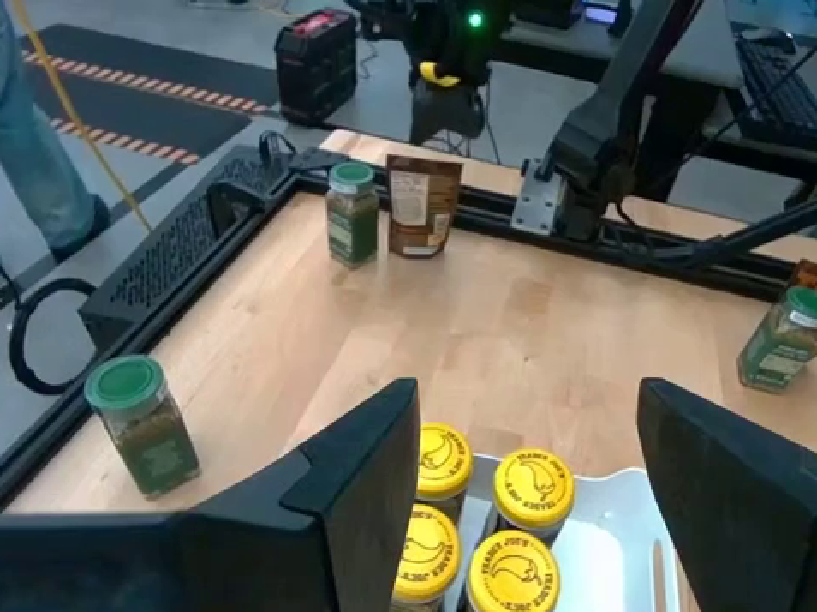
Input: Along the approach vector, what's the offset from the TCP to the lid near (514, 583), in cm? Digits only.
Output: 12.5
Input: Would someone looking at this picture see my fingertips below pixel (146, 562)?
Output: no
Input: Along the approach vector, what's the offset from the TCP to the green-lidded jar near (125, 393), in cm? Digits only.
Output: 21.0
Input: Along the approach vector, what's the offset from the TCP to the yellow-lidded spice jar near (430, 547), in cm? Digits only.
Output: 13.6
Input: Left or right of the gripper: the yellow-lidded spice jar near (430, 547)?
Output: left
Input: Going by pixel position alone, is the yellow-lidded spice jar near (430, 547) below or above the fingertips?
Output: below
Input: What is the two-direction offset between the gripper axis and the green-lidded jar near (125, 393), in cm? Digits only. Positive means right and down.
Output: (-23.0, 10.9)
